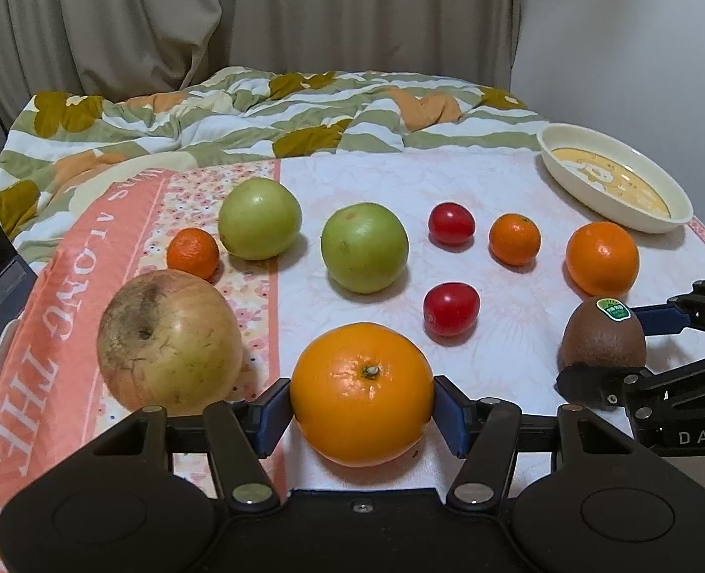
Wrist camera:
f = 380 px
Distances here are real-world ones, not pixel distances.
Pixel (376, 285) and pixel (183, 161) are 0.62 m apart.
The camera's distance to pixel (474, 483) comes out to 0.06 m.
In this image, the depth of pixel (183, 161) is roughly 0.67 m.
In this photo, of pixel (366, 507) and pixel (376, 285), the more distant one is pixel (376, 285).
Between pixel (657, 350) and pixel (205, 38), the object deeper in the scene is pixel (205, 38).
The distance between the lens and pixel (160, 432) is 0.08 m.
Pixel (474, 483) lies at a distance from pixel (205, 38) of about 1.35 m.
